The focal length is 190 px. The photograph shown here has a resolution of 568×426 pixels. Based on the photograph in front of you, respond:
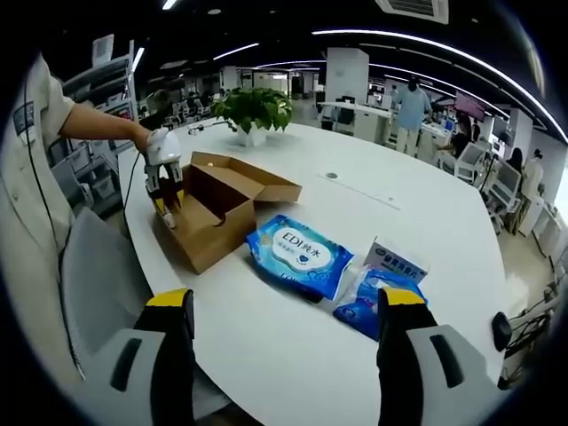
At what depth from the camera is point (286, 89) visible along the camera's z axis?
5.395m

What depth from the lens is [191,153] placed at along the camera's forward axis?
843mm

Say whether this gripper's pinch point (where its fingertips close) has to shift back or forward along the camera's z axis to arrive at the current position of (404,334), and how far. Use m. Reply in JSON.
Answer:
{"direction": "back", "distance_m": 0.072}

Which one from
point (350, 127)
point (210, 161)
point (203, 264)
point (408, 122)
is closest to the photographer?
point (203, 264)

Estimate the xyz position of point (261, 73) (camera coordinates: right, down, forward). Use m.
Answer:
(-0.804, -4.664, 5.105)

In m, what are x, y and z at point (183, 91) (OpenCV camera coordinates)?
(-3.419, -3.977, 4.683)

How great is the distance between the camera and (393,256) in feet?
0.892

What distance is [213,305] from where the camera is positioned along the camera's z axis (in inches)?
10.34

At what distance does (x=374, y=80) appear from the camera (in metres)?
4.415

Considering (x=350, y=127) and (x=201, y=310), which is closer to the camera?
(x=201, y=310)

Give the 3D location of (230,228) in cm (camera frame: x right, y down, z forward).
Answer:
(-9.8, 3.3, 32.6)

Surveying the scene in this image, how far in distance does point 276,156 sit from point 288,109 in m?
0.292

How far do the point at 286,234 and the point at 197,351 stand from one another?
258mm

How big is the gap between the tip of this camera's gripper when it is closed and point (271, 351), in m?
0.168

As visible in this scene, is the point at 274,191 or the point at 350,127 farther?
the point at 350,127

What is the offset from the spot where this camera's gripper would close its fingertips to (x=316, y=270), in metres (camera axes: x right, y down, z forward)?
(0.039, 0.040, 0.156)

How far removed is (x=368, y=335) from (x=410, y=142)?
284.7 centimetres

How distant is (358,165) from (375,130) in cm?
257.8

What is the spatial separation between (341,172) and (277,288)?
0.481 metres

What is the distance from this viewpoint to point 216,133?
44.56 inches

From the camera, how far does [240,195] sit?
366 millimetres

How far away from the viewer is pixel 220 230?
30.9 centimetres

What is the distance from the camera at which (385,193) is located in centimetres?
53.1

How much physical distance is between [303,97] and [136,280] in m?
6.487

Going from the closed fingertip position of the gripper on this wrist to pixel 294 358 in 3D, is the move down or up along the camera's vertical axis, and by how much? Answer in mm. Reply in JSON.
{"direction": "down", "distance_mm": 151}

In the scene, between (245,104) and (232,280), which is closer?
(232,280)

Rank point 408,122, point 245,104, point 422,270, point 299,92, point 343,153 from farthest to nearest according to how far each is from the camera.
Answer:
point 299,92
point 408,122
point 343,153
point 245,104
point 422,270
